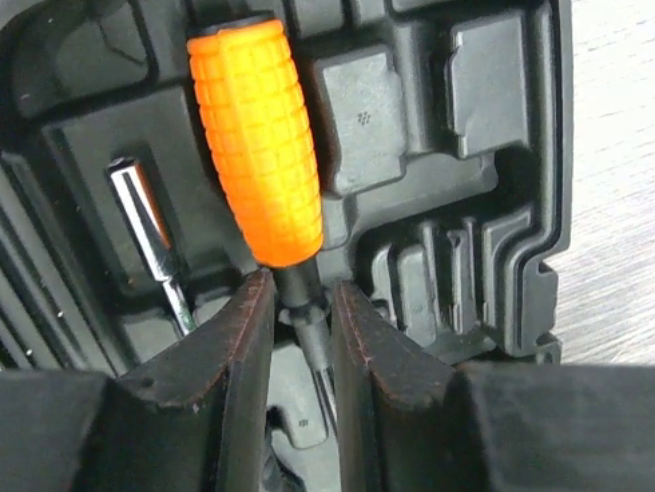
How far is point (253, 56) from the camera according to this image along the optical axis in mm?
118

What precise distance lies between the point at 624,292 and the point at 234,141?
0.671 feet

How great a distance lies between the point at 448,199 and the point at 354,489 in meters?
0.11

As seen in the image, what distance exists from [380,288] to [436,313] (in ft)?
0.07

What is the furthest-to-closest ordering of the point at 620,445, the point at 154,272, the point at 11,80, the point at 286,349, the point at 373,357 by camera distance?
the point at 286,349, the point at 154,272, the point at 11,80, the point at 373,357, the point at 620,445

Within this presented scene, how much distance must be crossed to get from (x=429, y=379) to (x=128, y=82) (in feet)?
0.34

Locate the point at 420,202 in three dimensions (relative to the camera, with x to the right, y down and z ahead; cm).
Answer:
(3.0, -1.4, 17.2)

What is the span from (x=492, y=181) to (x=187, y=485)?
14.2 cm

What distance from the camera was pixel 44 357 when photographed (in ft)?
0.45

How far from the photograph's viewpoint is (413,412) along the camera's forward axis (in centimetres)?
4.6

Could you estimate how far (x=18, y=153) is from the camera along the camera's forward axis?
0.376 ft

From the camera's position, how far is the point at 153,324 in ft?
0.49

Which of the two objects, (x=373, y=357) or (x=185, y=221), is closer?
(x=373, y=357)

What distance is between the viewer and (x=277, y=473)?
0.623ft

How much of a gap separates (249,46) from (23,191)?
0.06 m

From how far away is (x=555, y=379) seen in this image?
0.04 meters

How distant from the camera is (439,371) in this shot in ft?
0.27

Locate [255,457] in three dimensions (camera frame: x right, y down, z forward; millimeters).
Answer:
(-15, 45, 114)

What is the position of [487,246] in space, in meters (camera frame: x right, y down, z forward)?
(0.049, 0.000, 0.164)

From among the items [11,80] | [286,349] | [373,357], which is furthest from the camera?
[286,349]

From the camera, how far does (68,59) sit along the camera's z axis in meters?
0.12

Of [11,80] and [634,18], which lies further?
[634,18]
